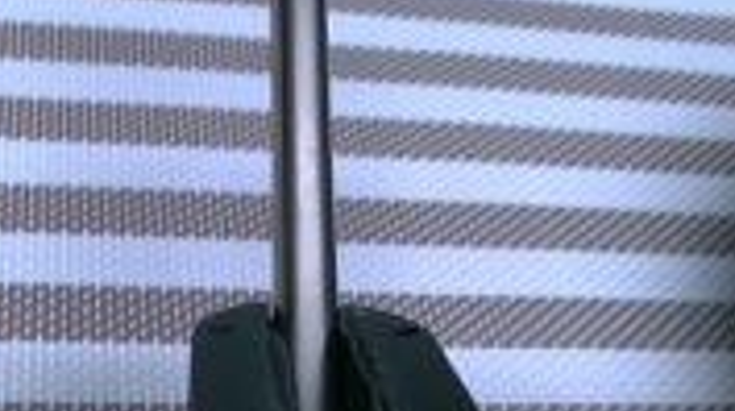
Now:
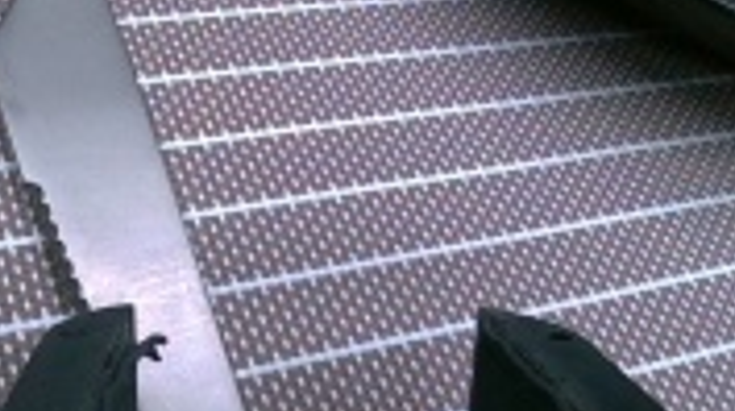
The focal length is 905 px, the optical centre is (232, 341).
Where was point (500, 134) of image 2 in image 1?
out of view
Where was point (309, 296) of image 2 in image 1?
out of view
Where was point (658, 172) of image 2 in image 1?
out of view
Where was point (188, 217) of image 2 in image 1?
out of view
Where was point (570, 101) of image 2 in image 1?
out of view
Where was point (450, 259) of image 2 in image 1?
out of view
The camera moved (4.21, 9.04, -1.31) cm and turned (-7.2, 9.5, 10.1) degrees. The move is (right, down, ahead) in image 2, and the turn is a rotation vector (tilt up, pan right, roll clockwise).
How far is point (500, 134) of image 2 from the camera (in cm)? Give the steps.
In image 1: out of view, so can't triangulate
Depth ≈ 14.8 cm
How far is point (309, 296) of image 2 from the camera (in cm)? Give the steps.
In image 1: out of view, so can't triangulate
Depth ≈ 12.6 cm
